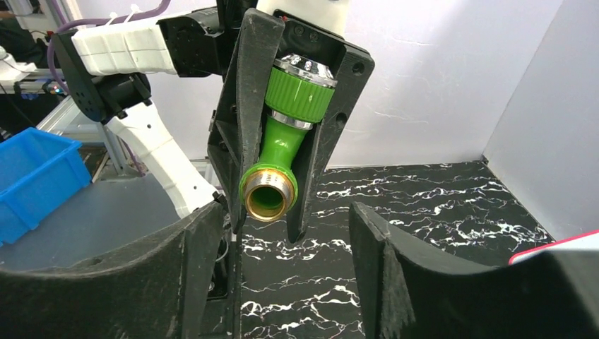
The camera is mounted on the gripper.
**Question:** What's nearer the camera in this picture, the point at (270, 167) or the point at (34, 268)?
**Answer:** The point at (270, 167)

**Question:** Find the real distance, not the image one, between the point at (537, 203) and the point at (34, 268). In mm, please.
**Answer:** Approx. 1114 mm

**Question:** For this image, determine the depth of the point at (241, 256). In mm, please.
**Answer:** Approx. 618 mm

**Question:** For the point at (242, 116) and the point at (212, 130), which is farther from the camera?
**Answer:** The point at (212, 130)

